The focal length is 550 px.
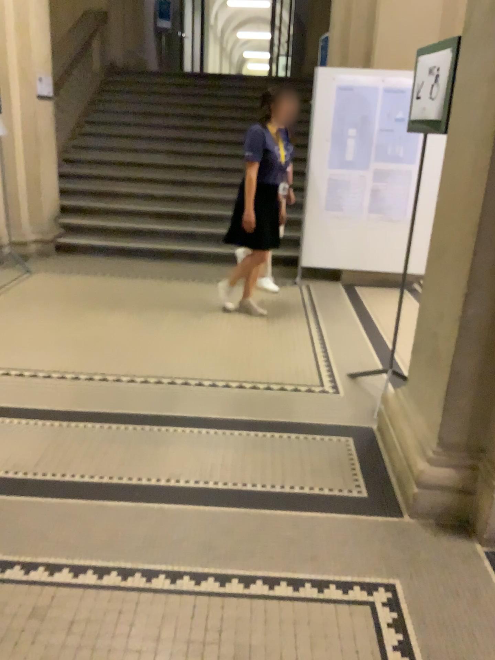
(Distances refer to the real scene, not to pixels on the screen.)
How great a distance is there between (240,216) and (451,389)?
252 cm

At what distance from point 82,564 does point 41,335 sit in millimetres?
2317

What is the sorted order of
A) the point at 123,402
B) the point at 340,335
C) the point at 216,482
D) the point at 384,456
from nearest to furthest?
the point at 216,482 → the point at 384,456 → the point at 123,402 → the point at 340,335

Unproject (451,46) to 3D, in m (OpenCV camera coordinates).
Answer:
(0.90, -1.21, 2.43)

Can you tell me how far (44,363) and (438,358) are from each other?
7.82ft

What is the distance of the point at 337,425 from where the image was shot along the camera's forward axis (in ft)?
9.33

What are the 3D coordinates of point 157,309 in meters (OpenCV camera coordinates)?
(-0.73, -0.11, 4.51)

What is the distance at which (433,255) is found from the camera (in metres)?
2.19

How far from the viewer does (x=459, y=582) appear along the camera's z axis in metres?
1.87

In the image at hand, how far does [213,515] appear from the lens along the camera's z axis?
214cm

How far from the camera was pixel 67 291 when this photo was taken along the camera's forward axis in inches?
190

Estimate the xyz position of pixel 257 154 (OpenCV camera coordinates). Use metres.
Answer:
(0.08, -1.26, 4.16)

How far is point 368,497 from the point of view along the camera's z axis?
2.28 m

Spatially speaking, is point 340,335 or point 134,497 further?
point 340,335

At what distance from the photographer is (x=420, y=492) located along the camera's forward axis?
2.17 meters

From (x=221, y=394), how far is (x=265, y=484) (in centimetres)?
86

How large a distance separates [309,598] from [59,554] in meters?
0.86

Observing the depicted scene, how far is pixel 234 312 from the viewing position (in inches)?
177

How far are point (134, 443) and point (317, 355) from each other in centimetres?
154

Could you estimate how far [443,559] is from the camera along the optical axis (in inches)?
77.7

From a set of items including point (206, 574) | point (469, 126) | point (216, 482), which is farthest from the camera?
point (216, 482)

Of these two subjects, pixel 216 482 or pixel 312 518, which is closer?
pixel 312 518

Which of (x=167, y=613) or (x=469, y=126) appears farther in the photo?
(x=469, y=126)
